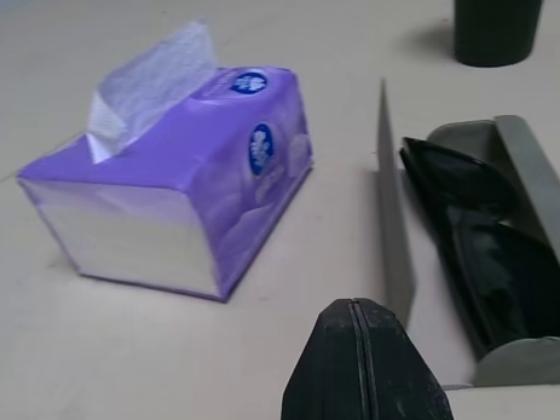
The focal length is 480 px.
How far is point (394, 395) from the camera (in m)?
0.083
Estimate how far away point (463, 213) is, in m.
0.209
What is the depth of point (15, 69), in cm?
57.2
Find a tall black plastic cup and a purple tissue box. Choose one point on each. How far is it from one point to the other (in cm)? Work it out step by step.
Tall black plastic cup: at (496, 26), depth ≈ 34.6 cm
Purple tissue box: at (177, 213), depth ≈ 19.5 cm
Gap in the image plane ≈ 24.6 cm
Depth gap = 34.6 - 19.5 = 15.1 cm
Straight-line distance = sqrt(gap in the image plane^2 + depth gap^2) = sqrt(24.6^2 + 15.1^2) = 28.9 cm
